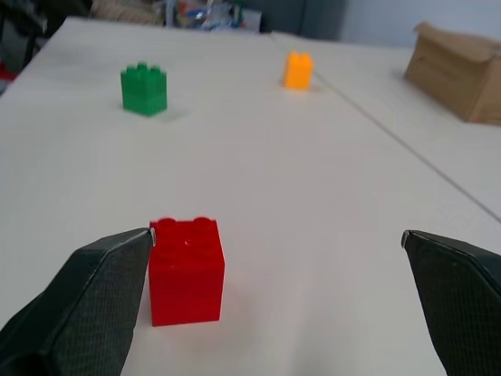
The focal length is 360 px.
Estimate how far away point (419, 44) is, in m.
0.566
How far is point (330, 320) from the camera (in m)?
0.170
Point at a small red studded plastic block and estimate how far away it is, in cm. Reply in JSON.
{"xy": [186, 260], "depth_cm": 14.5}
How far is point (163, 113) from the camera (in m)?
0.349
